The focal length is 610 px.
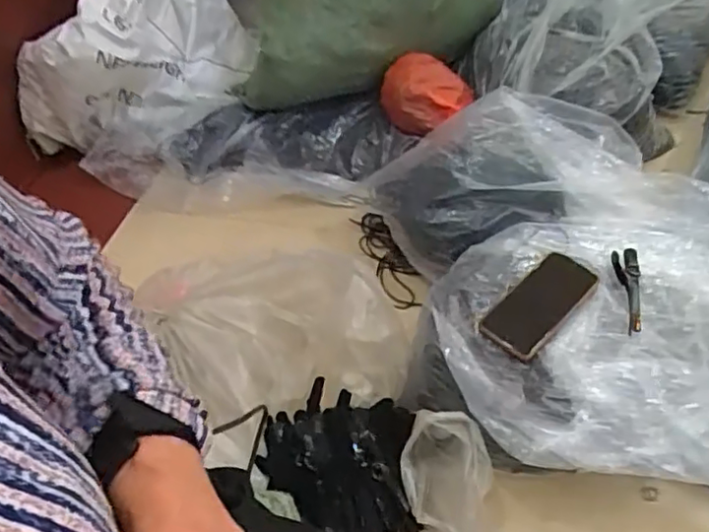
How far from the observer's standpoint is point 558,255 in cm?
80.0

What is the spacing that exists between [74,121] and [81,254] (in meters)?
1.019

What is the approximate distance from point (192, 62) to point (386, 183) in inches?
20.91

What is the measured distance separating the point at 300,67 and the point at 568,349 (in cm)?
79.4

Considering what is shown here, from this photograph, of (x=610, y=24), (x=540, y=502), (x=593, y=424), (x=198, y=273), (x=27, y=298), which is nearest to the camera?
(x=27, y=298)

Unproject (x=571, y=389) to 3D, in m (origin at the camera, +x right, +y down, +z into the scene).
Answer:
(0.247, 0.140, 0.672)

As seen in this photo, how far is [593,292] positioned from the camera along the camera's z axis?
768 mm

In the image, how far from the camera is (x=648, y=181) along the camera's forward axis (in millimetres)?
886

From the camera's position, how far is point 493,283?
30.68 inches

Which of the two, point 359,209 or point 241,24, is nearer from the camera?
point 359,209

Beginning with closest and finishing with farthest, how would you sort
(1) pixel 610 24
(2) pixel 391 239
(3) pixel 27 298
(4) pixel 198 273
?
(3) pixel 27 298
(4) pixel 198 273
(2) pixel 391 239
(1) pixel 610 24

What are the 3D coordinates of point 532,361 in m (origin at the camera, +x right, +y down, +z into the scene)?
(0.214, 0.114, 0.715)

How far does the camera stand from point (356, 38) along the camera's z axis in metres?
1.122

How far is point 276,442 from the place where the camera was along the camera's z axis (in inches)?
30.30

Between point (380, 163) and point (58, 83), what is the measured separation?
0.609 m

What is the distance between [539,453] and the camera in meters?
0.670

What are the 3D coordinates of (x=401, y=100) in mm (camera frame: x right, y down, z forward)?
(89, -306, 1139)

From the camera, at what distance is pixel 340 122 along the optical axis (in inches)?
46.86

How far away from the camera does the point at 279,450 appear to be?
0.767m

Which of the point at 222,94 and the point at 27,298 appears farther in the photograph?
the point at 222,94

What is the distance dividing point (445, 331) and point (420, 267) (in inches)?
9.52

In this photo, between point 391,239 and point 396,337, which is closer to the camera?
point 396,337

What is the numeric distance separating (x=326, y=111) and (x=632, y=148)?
0.583 metres
